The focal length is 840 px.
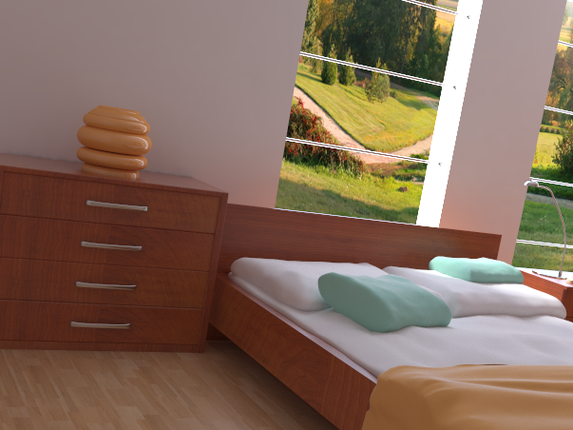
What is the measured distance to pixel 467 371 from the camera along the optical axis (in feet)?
7.52

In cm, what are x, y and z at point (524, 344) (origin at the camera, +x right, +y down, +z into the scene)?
(81, 44, 282)

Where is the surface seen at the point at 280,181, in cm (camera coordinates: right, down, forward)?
(-4, -24, 600)

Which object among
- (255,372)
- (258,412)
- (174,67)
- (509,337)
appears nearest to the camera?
(258,412)

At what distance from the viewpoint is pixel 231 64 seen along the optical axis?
3495mm

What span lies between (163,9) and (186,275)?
1041 mm

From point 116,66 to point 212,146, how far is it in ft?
1.64

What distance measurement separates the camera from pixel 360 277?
287cm

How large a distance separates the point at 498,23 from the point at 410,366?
2304 millimetres

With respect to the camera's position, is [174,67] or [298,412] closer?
[298,412]

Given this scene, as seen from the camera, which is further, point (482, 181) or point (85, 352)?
point (482, 181)

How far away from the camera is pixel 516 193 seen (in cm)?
426

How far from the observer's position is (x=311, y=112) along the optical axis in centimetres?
599

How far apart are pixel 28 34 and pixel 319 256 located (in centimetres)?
141

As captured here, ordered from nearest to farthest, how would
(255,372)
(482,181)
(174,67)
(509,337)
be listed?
(509,337) < (255,372) < (174,67) < (482,181)

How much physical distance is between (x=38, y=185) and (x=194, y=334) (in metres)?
0.80

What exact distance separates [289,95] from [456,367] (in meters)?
1.66

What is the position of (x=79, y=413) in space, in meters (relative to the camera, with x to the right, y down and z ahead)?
(-0.59, 0.57, 2.44)

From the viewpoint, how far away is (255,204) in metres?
3.65

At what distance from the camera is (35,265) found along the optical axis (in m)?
2.90

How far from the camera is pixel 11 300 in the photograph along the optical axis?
2886 millimetres

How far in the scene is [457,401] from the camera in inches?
79.2
